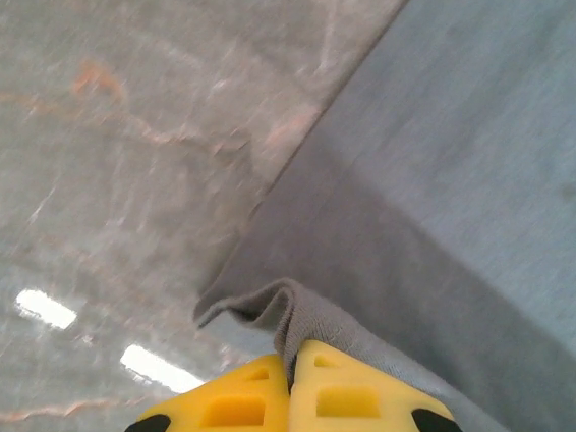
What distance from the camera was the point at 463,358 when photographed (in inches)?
7.66

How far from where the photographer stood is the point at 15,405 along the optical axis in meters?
0.161

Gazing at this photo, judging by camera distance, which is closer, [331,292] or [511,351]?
[331,292]

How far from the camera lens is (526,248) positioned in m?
0.193

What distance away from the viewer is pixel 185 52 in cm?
15.3

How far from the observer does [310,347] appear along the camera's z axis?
88 millimetres

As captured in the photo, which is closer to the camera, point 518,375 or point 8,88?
point 8,88

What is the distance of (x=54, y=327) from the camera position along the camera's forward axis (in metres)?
0.160

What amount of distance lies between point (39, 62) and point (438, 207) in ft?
0.562

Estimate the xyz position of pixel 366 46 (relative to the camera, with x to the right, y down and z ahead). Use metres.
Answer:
(0.033, -0.070, 0.165)

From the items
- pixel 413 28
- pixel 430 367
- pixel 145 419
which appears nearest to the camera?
pixel 145 419

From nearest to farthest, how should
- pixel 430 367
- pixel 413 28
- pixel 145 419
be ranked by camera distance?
pixel 145 419 → pixel 413 28 → pixel 430 367

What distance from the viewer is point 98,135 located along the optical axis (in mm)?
152

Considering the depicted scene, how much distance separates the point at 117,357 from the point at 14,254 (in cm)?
5.8

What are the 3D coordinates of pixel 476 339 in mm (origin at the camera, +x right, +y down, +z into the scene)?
(92, 61, 195)

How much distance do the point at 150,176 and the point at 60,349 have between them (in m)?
0.080

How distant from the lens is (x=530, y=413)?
0.207m

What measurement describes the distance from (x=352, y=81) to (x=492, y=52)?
0.214ft

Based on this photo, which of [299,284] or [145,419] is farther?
[299,284]

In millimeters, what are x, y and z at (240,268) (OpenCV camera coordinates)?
(-20, 22, 169)

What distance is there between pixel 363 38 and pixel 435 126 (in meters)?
0.049

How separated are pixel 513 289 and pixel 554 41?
0.116 meters

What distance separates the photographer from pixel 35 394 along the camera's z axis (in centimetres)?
16.2
